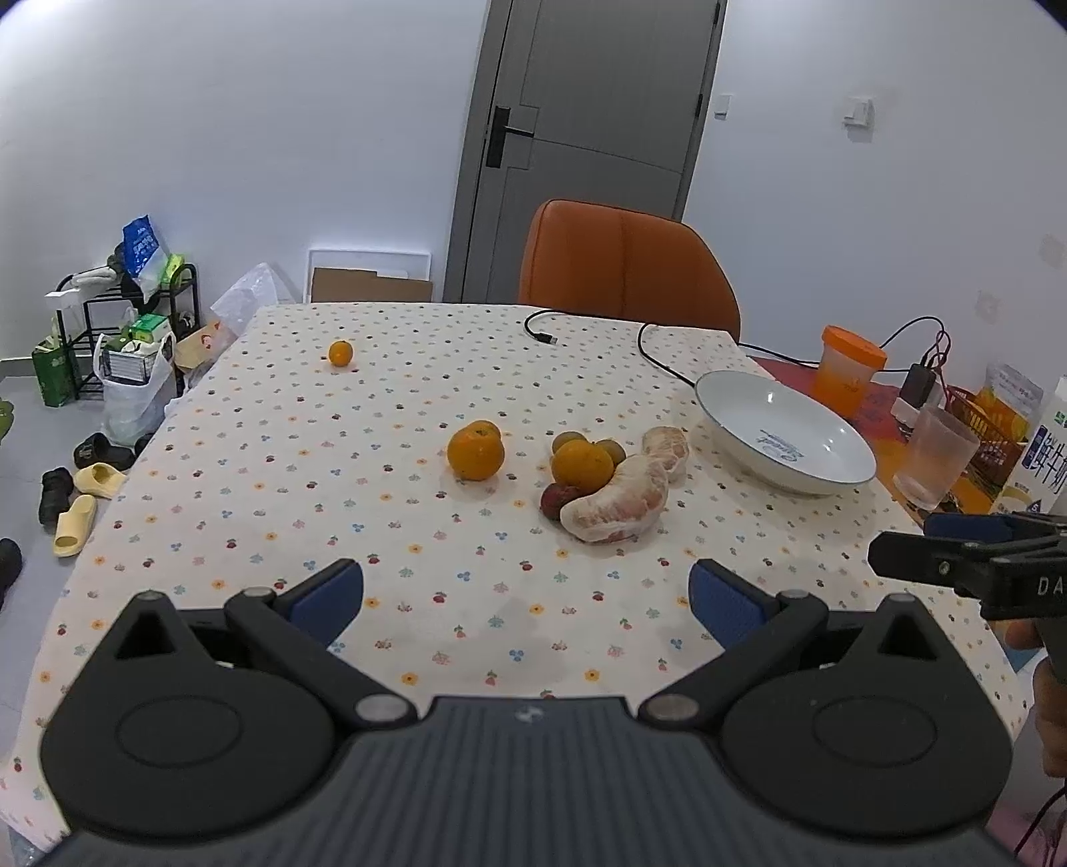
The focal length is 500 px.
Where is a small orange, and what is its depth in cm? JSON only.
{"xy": [475, 453], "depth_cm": 32.3}
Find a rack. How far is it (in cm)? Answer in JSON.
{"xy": [183, 281], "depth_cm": 139.4}
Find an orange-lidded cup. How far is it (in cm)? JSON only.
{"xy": [853, 359], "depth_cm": 53.1}
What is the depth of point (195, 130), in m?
1.175
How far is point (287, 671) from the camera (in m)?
0.066
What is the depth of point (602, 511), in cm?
30.2
